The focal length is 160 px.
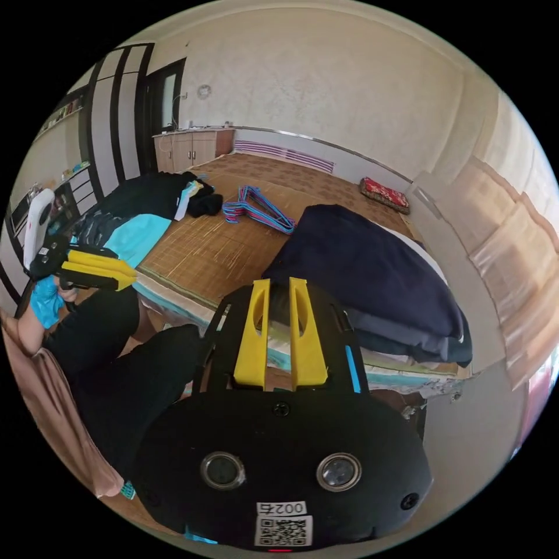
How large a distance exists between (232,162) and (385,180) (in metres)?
1.925

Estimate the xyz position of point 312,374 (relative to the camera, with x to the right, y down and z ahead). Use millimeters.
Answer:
(14, 38, 61)

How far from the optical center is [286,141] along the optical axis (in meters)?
1.653

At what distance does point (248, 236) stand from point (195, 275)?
308 mm

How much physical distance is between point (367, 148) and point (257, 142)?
143.5 cm

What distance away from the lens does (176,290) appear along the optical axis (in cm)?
48.4

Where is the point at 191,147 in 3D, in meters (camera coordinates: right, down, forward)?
(-1.163, -1.838, 1.569)

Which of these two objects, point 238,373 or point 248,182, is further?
point 248,182

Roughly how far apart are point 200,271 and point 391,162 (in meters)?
2.413

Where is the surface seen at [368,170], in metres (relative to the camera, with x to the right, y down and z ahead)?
(1.149, -1.440, 1.610)

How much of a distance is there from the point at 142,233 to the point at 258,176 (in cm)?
112.6

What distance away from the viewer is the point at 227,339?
2.92 inches

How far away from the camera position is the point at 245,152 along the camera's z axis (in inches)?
72.89

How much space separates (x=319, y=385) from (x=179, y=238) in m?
0.776

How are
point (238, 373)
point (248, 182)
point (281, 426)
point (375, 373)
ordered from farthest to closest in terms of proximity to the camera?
point (248, 182)
point (375, 373)
point (238, 373)
point (281, 426)

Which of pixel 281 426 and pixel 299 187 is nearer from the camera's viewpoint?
pixel 281 426

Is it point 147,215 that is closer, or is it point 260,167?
point 147,215

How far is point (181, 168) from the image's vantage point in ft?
5.939

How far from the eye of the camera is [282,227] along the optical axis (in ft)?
2.363

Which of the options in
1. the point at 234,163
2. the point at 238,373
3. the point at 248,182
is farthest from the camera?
the point at 234,163

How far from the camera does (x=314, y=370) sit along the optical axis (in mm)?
63

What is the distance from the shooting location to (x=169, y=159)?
1.721 meters

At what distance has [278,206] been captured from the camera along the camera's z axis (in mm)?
952
